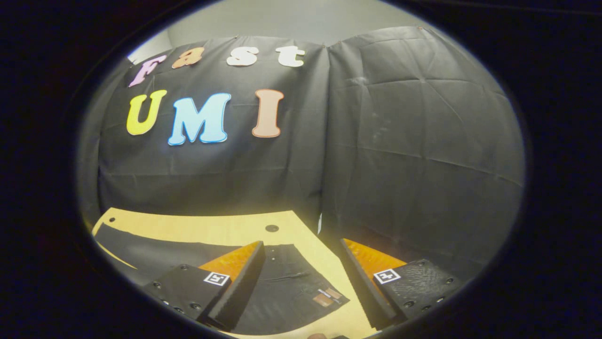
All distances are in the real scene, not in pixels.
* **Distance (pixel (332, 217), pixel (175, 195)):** 34.3 inches.
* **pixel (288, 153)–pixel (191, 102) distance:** 26.6 inches.
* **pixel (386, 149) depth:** 19.3 inches.
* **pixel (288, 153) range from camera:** 33.5 inches.
